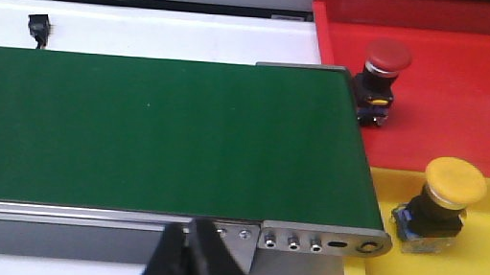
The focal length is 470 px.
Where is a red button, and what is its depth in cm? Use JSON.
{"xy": [387, 54], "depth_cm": 39.5}
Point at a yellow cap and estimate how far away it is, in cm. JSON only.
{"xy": [455, 183], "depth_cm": 30.9}
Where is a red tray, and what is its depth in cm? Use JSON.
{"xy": [443, 109], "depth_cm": 46.1}
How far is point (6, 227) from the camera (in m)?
0.32
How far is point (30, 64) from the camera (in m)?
0.38
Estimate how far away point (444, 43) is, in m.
0.53
